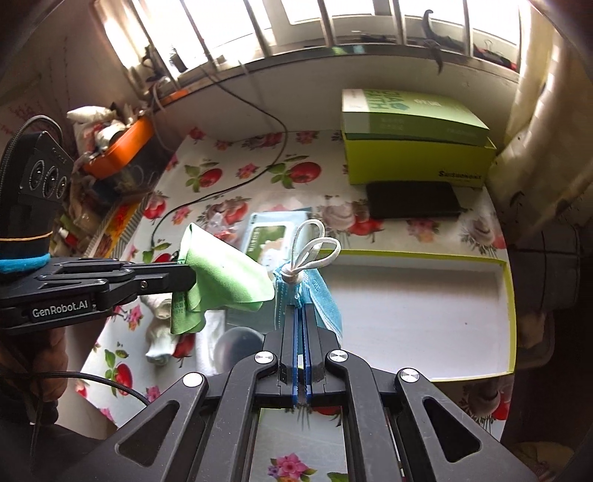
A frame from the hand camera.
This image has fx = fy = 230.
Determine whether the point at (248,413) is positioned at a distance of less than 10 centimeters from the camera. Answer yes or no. yes
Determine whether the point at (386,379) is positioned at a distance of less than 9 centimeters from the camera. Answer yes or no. yes
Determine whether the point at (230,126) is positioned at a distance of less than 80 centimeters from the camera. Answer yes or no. yes
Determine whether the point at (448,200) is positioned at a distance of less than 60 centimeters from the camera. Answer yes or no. yes
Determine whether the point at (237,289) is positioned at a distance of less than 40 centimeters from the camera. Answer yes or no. yes
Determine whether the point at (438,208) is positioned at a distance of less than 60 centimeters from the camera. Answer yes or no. yes
